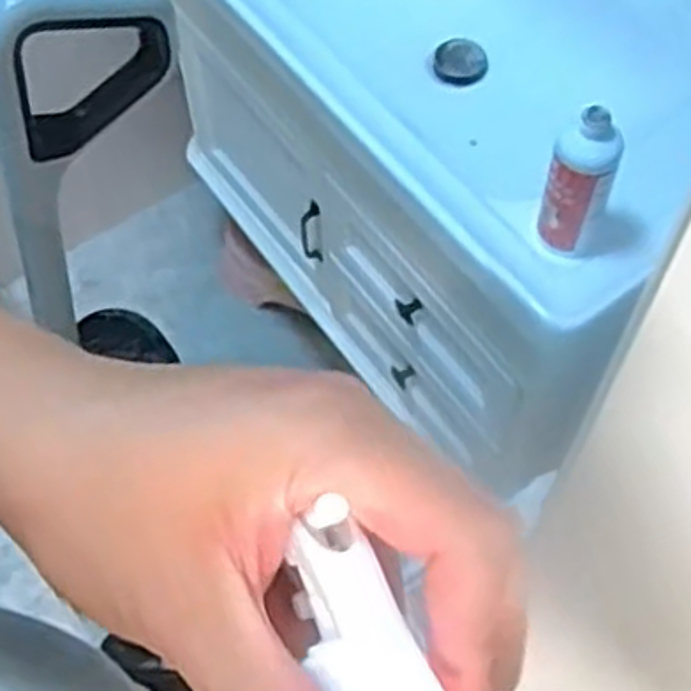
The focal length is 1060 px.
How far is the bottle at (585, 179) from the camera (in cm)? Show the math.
Opposite edges: (602, 106), (555, 252)
True size ≈ 13.2 cm
Size in pixels = √((602 - 555)² + (252 - 106)²) = 153 px
Depth = focal length · true size / size in pixels = 1060 · 13.2 / 153 = 91.5 cm
